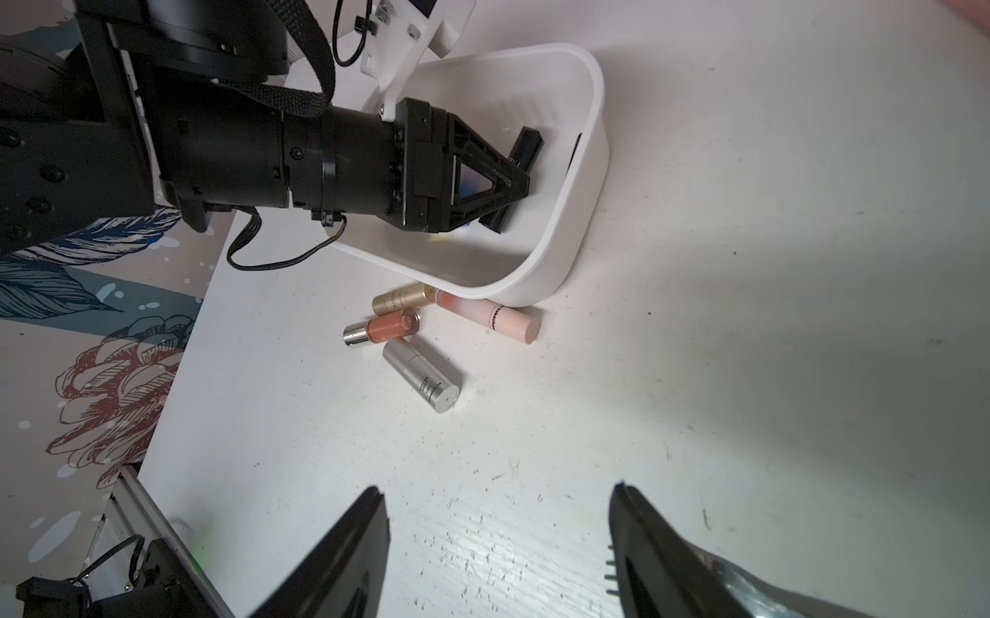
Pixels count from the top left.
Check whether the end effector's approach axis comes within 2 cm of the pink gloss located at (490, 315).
no
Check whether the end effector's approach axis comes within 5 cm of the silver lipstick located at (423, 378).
no
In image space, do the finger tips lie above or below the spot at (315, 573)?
above
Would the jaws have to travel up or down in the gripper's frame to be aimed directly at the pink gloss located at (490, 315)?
down
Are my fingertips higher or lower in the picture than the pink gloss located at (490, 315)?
lower
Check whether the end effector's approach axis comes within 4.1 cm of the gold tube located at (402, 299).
no
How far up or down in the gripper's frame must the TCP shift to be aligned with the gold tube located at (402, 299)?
down by 4.4 cm
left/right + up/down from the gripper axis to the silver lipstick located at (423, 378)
left by 5.6 cm / down by 7.5 cm
